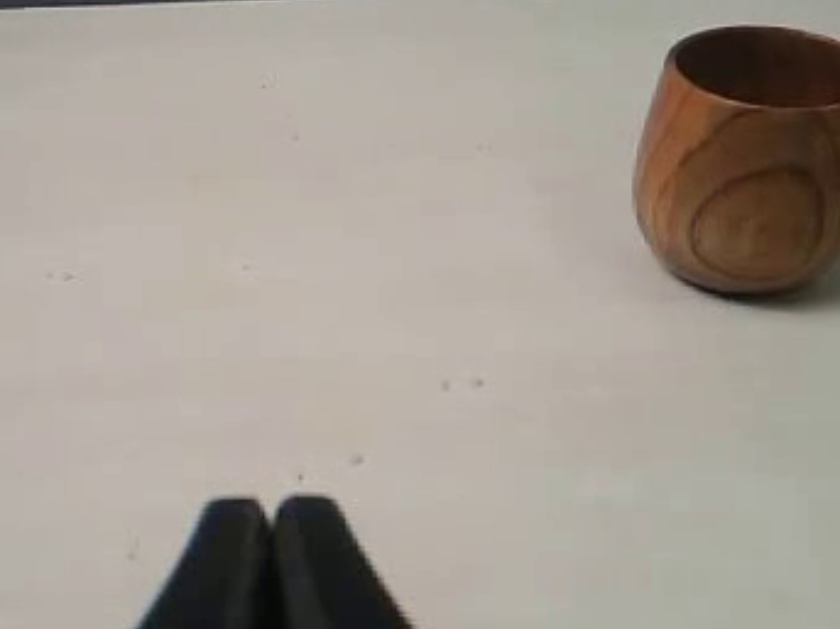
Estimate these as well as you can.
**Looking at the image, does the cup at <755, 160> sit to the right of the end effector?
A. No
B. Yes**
B

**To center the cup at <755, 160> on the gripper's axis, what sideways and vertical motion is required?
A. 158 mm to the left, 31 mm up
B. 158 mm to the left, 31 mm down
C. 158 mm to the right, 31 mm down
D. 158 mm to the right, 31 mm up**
C

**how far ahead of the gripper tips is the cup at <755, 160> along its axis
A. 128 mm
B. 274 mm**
B

